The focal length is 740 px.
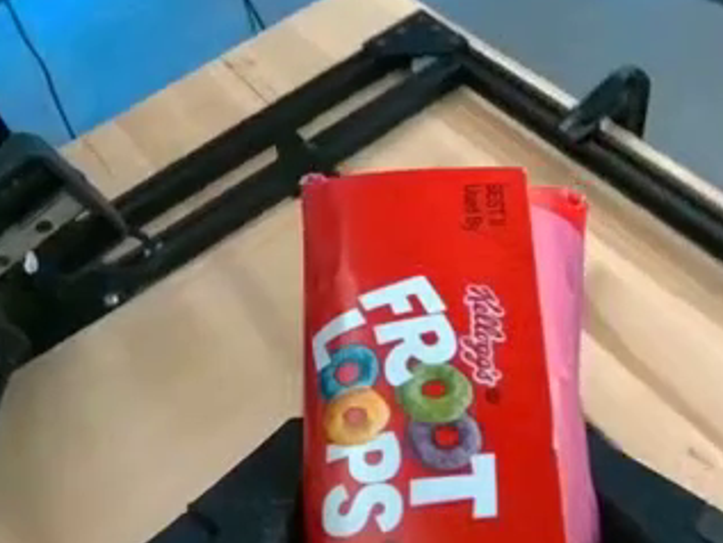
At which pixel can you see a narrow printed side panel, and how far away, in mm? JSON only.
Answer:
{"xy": [566, 391], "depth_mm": 78}

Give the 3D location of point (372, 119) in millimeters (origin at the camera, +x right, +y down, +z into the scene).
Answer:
(9, -115, 575)

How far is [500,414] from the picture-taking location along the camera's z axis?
0.075 metres

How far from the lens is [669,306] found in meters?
0.444

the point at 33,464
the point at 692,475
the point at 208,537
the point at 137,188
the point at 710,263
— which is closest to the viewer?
the point at 208,537

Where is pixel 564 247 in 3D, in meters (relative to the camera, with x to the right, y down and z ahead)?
(0.024, -0.003, 0.088)

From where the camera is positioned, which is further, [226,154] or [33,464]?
[226,154]

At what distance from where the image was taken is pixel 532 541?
0.230 feet

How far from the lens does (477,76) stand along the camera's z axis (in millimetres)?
584

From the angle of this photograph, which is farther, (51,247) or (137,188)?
(137,188)

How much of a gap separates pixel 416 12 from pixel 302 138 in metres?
0.158

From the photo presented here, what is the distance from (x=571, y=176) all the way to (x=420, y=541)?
47.9 centimetres

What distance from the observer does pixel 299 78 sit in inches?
24.79

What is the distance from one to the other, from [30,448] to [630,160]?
0.408 meters

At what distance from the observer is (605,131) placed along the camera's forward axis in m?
0.523

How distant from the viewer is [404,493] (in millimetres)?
73

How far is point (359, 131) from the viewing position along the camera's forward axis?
56.9 cm

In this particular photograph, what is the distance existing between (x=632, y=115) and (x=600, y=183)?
6.5 cm
